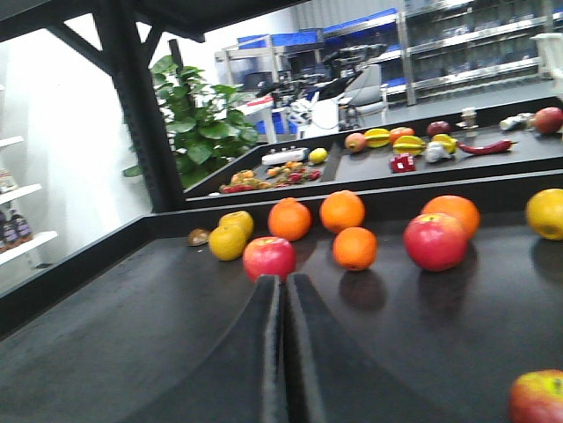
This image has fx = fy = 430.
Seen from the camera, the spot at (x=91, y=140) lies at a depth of 2.6 m.
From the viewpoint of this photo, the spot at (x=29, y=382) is 0.7 m away.
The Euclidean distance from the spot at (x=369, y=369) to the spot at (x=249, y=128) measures 2.7 m.
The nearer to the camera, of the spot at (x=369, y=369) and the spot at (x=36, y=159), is the spot at (x=369, y=369).
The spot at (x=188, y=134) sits 2.6 m from the camera.
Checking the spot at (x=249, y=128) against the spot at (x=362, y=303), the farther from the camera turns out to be the spot at (x=249, y=128).
